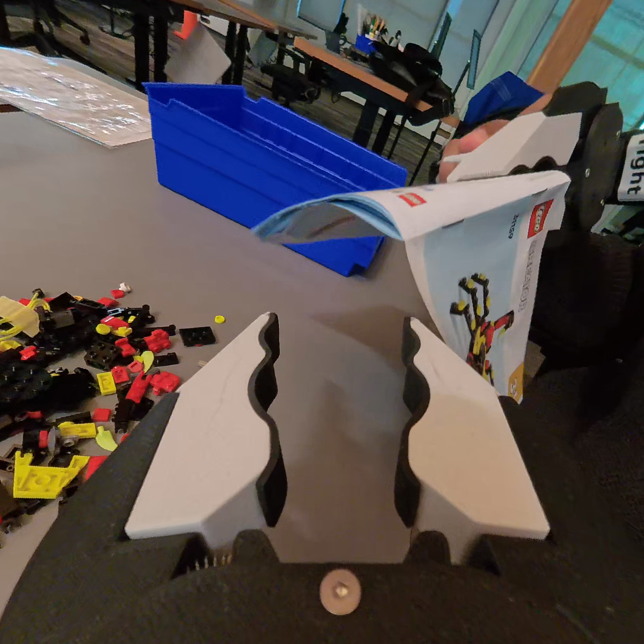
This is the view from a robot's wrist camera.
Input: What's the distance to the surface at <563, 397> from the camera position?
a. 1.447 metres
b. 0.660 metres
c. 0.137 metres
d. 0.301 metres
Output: d
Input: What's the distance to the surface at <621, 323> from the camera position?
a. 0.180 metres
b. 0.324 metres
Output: b
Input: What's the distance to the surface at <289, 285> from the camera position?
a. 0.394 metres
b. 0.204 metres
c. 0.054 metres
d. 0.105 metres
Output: a
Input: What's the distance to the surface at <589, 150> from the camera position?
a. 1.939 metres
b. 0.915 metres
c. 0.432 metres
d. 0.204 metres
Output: d
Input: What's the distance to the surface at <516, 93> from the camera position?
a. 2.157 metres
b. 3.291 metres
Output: a
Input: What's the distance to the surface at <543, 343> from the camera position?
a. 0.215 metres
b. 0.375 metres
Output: b
